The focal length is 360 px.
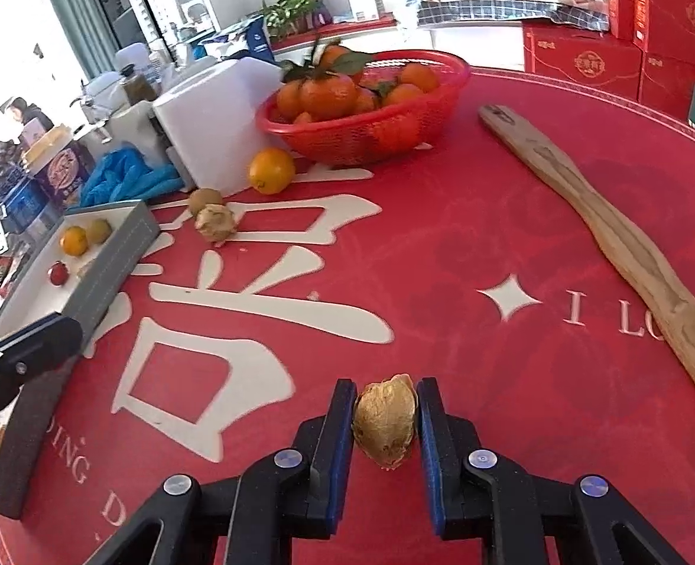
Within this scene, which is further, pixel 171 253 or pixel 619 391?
pixel 171 253

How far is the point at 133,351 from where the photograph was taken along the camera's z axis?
0.676ft

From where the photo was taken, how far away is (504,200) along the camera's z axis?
7.79 inches

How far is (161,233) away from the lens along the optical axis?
0.290 metres

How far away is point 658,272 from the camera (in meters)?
0.127

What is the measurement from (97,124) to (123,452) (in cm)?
33.6

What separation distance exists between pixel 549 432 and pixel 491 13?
1.503 meters

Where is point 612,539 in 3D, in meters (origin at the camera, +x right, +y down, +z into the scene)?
(0.046, 0.047, 0.040)

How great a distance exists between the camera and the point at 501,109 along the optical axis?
0.256 m

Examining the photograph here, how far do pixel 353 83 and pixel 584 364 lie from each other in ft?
0.752

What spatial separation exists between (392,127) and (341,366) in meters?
0.151

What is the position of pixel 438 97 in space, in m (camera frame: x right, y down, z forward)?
(0.054, -0.116, 0.201)

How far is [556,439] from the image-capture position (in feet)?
0.360

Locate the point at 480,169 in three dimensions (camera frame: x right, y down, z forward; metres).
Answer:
(0.086, -0.076, 0.222)

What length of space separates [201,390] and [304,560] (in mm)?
99

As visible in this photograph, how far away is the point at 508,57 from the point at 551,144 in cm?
137.3

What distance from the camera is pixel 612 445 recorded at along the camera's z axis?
0.326 ft

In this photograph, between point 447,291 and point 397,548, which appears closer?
point 397,548

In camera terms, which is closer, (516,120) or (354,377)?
(354,377)

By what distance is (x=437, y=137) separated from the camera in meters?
0.262

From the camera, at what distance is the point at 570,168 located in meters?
0.189

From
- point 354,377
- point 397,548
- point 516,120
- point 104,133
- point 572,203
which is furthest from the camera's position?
point 104,133

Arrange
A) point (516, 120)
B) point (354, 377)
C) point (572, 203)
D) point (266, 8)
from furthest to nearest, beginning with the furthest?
point (266, 8) → point (516, 120) → point (572, 203) → point (354, 377)
